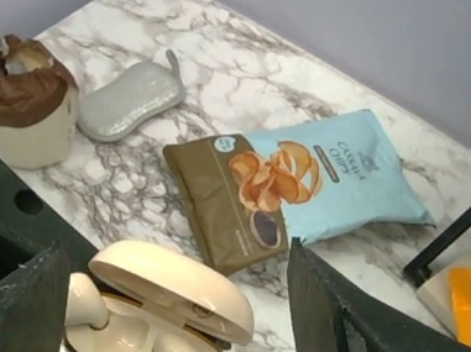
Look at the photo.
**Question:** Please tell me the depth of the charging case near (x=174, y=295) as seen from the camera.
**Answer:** 16.5 centimetres

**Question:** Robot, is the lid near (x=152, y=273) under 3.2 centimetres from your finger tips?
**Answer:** yes

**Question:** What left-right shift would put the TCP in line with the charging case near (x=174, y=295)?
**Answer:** left 0.1 centimetres

